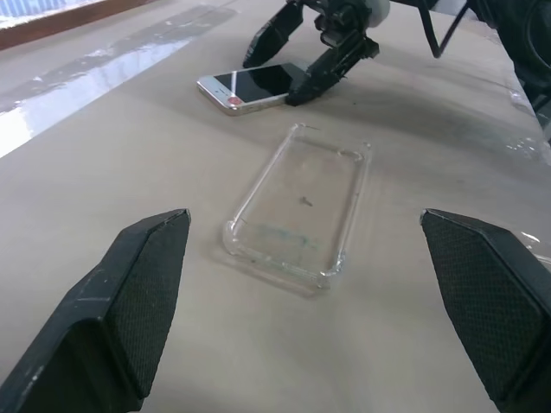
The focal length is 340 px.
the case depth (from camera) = 18.9 centimetres
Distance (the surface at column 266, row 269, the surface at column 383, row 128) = 17.3 centimetres
